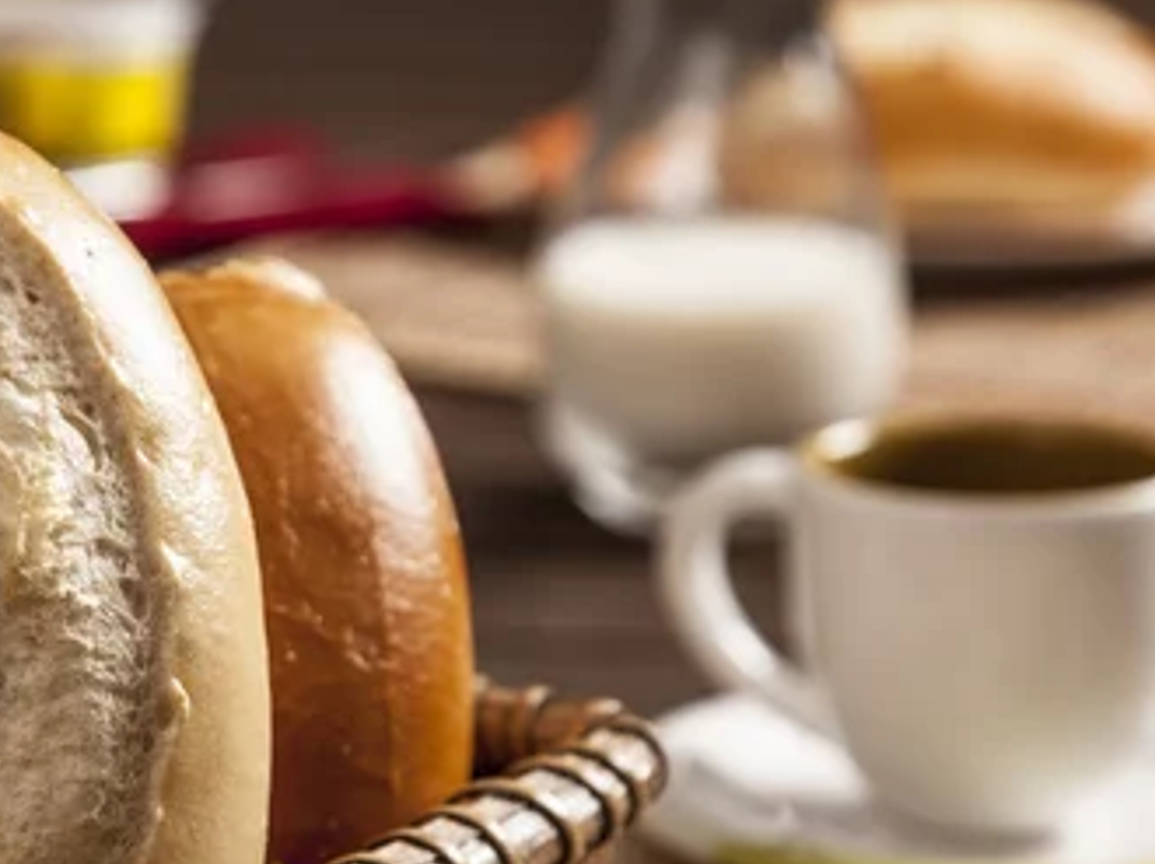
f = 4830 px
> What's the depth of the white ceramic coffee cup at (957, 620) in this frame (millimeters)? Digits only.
755
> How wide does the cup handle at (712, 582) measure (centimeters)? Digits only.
2
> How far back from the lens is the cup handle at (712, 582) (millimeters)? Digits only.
811
